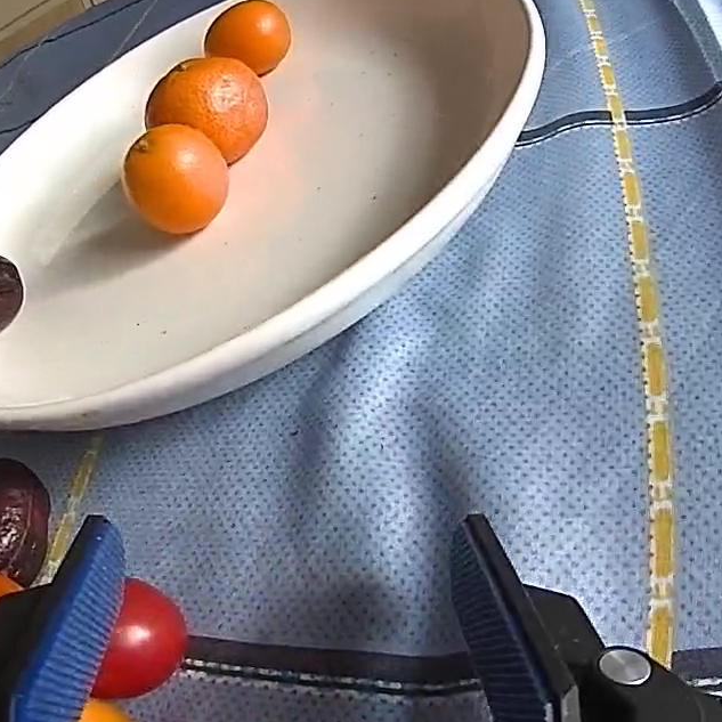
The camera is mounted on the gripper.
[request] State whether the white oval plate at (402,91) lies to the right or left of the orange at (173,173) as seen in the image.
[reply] right
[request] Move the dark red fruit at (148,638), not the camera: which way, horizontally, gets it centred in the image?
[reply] right
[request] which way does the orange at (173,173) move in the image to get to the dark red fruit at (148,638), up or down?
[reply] down
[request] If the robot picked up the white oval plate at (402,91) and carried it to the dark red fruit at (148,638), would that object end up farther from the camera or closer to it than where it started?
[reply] closer
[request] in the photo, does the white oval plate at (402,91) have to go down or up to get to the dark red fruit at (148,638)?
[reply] down
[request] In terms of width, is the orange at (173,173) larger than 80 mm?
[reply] no
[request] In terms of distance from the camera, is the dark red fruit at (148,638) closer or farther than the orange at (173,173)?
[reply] closer
